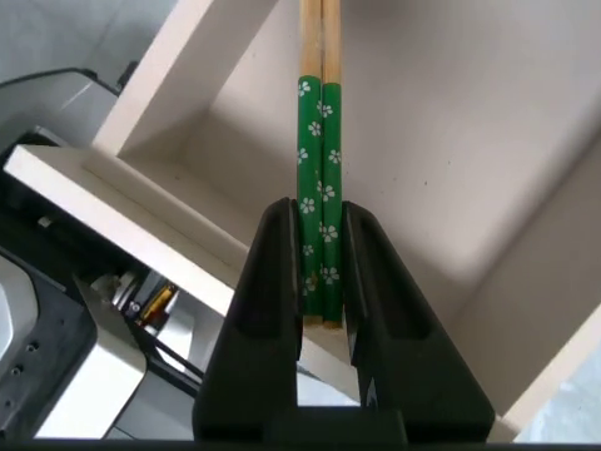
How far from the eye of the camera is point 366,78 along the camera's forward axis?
1.268ft

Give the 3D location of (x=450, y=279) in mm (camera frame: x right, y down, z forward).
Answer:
(151, 55, 420)

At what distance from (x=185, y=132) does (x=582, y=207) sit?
1.157ft

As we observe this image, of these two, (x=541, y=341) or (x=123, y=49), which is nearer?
(x=541, y=341)

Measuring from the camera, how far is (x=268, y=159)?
0.401 m

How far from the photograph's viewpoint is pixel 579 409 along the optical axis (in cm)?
91.5

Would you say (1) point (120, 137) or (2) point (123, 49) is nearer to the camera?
(1) point (120, 137)

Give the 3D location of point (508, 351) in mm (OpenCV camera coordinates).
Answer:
(162, 98, 323)

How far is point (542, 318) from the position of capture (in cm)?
31.3

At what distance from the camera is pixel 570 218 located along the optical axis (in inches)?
14.10

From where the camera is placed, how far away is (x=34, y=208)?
63.2cm

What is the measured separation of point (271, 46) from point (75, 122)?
0.349 m

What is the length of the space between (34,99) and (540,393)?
666mm

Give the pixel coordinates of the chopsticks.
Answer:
[319,188]

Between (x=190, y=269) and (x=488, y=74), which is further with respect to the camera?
(x=488, y=74)

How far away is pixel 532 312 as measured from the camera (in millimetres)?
327

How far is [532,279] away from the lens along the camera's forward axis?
0.352 metres

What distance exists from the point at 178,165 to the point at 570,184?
0.365 metres
